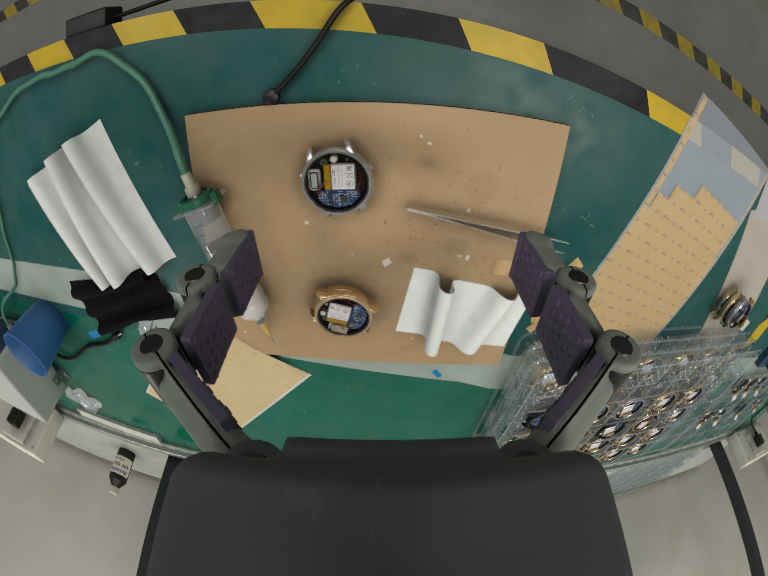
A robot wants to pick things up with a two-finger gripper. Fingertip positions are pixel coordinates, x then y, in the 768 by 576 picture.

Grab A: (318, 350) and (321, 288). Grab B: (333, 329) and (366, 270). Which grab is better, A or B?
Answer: B

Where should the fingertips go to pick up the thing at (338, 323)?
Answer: [[299, 294], [391, 307]]

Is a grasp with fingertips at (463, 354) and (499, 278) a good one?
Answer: Yes

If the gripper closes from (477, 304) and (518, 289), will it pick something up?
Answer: No

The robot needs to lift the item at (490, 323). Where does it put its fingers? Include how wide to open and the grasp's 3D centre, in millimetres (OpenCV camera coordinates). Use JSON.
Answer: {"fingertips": [[456, 352], [507, 280]], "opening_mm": 89, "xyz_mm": [80, 27, 283]}

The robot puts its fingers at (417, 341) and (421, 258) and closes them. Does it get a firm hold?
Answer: No

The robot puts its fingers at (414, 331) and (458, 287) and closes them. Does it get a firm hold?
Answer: No

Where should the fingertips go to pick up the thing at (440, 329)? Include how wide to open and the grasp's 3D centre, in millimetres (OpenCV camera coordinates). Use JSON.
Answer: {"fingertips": [[415, 308], [456, 311]], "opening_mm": 34, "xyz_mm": [42, 18, 277]}

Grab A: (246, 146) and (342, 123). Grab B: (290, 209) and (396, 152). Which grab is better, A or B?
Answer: B

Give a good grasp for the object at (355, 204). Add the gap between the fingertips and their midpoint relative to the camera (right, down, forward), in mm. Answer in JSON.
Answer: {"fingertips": [[285, 163], [387, 194]], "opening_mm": 67, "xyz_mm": [-29, -68, 207]}

